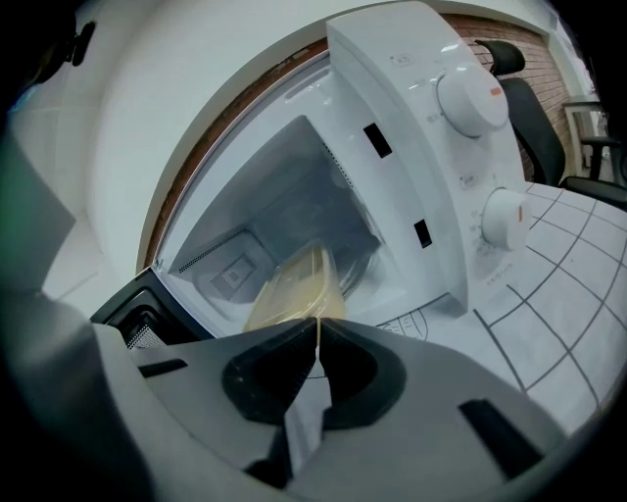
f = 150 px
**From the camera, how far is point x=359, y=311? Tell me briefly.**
From the lens, point x=359, y=311 is about 5.9 in away.

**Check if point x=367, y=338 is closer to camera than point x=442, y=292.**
yes

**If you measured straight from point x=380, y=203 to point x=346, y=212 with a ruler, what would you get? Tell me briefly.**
Point x=380, y=203 and point x=346, y=212 sit about 9.9 in from each other.

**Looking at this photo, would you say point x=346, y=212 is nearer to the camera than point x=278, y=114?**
no

